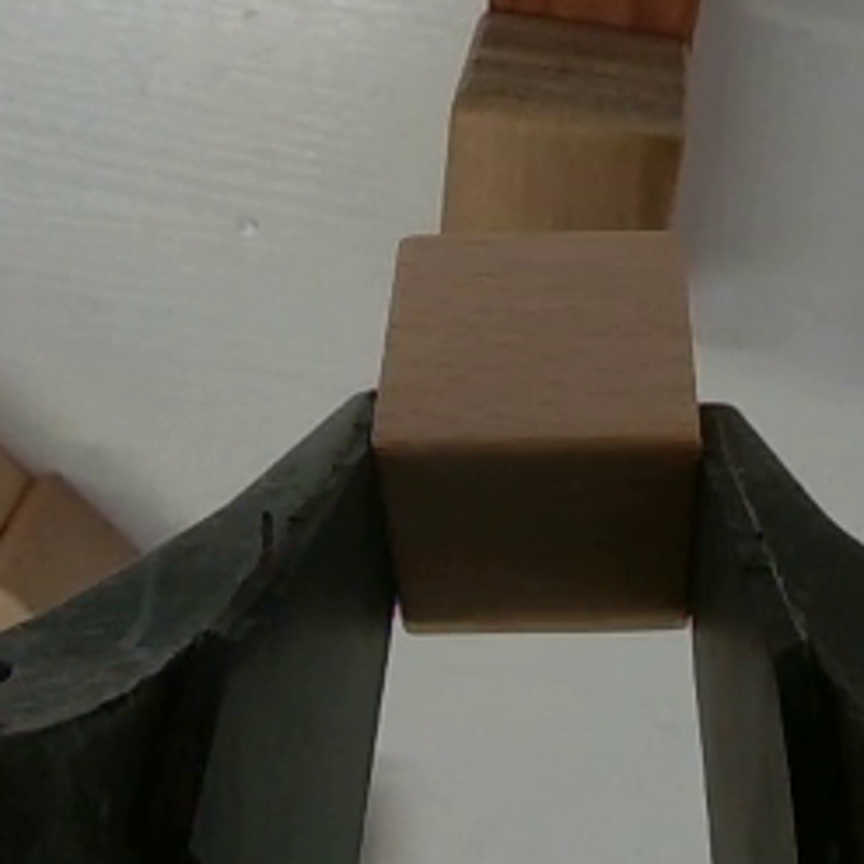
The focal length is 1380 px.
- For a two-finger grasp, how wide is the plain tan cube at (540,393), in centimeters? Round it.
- About 3 centimeters
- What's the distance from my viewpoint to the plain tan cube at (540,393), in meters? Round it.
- About 0.13 meters
